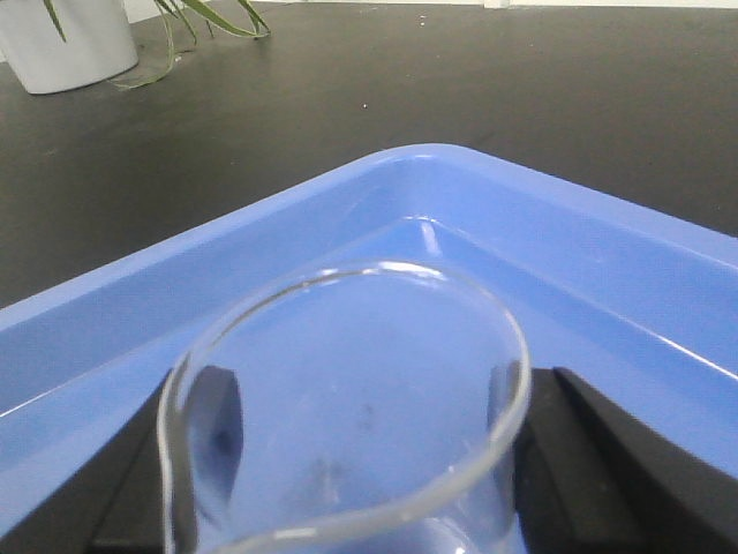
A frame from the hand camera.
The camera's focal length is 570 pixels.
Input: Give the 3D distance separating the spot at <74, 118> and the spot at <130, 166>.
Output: ~20.6 cm.
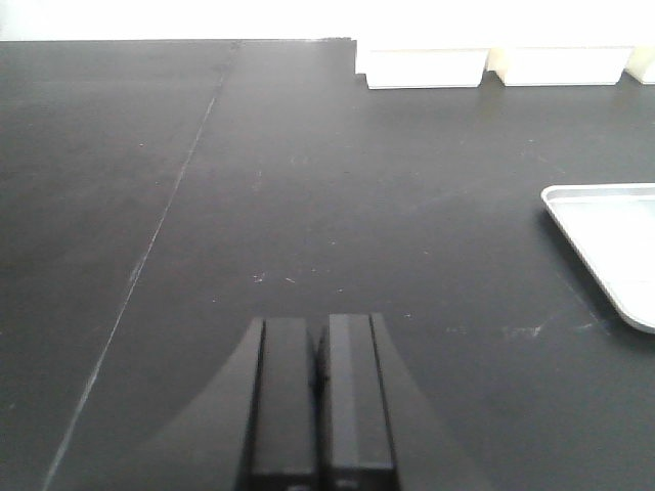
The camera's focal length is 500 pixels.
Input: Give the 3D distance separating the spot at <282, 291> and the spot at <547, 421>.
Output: ~16.3 cm.
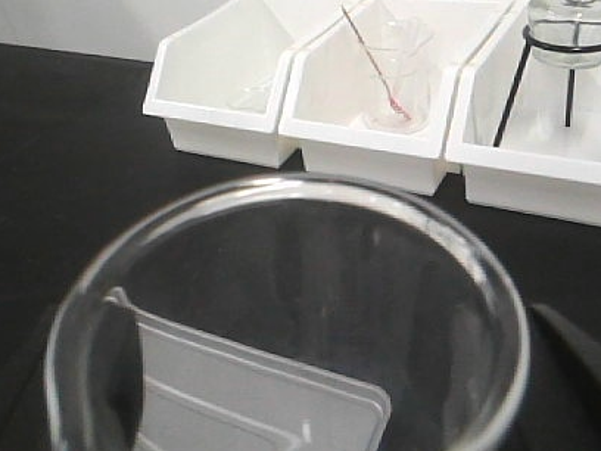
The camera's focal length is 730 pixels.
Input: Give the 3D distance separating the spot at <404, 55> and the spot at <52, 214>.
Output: ~38.3 cm.
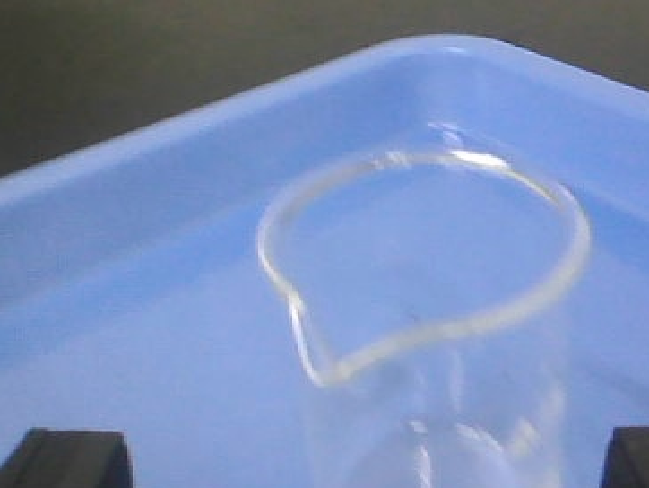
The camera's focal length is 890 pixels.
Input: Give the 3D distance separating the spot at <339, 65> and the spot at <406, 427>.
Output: ~15.6 cm.
